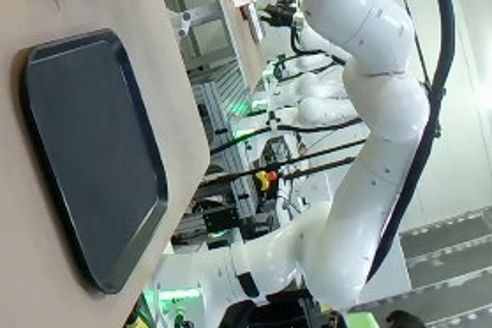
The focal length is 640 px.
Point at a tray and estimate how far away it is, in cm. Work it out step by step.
Position in the image: (94, 150)
Edge pixels: (58, 41), (137, 262)
Apparent span = √((137 − 58)² + (262 − 41)²) = 235 px
Physical span ≈ 28.3 cm
Distance from the camera = focal length × physical span / apparent span = 640 × 28.3 / 235 = 77.1 cm
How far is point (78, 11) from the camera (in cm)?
83.5
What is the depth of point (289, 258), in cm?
110.8
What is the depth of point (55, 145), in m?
0.65
